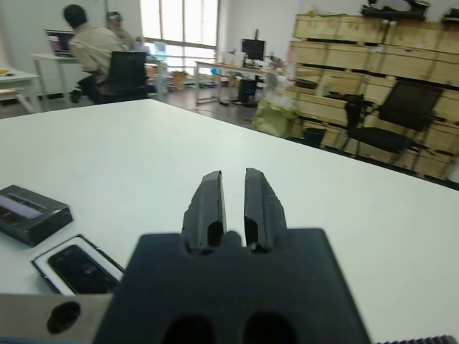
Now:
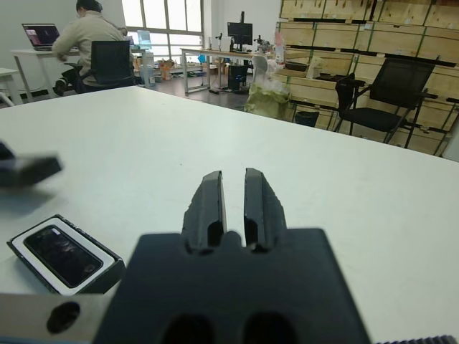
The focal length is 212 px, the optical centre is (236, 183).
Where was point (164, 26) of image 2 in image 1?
[180, 39]
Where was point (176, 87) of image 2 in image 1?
[187, 98]
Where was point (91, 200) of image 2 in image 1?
[109, 218]
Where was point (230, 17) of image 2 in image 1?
[244, 34]
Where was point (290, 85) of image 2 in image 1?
[299, 102]
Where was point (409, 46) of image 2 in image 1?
[420, 70]
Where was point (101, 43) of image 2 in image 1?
[119, 53]
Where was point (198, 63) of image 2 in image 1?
[210, 75]
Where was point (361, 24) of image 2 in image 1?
[372, 47]
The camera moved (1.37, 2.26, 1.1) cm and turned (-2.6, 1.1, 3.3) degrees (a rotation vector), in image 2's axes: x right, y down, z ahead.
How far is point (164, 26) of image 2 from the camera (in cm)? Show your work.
In image 1: (180, 39)
Lens distortion: small
With the camera's turn undone = (180, 39) rotated by (2.6, -1.1, -3.3) degrees = (165, 27)
Shift in x = 165 - 164 = 1 px, too small to triangulate
Depth ≈ 431.7 cm
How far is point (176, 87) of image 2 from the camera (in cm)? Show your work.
In image 1: (187, 98)
Lens distortion: small
With the camera's turn undone = (187, 98) rotated by (2.6, -1.1, -3.3) degrees = (176, 89)
Shift in y = 89 - 87 = 2 px, too small to triangulate
Depth ≈ 391.5 cm
